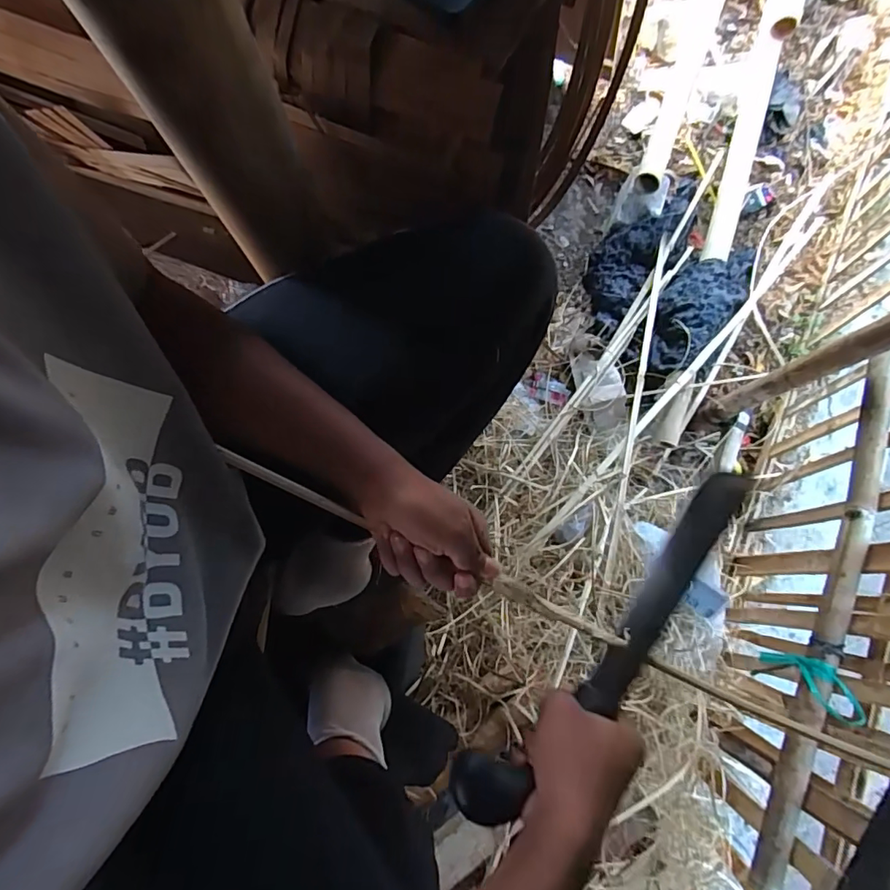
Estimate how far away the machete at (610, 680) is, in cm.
42.5
